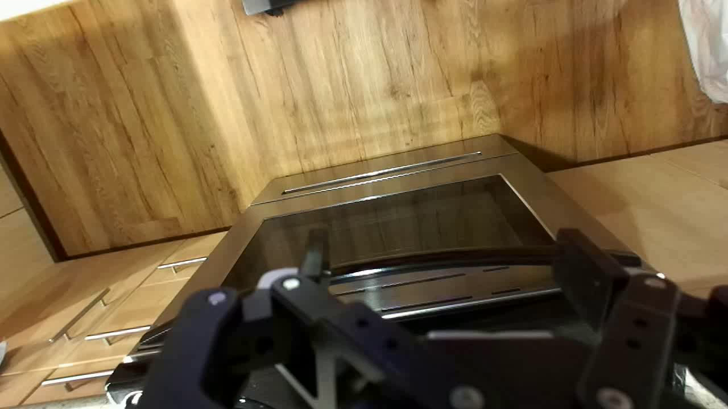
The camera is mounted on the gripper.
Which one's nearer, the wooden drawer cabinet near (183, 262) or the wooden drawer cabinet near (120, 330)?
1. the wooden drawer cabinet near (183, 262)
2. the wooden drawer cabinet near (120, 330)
2

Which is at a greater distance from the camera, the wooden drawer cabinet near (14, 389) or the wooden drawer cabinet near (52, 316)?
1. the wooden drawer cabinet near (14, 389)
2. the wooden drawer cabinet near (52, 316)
2

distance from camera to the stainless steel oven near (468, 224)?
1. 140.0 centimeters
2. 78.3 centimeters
2

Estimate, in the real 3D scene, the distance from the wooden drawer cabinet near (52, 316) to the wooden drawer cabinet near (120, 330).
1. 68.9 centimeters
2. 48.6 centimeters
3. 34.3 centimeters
3

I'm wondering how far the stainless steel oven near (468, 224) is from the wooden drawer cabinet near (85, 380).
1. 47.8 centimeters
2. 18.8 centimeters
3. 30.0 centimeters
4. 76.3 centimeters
4

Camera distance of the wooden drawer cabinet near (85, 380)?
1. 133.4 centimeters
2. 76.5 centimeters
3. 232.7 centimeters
2

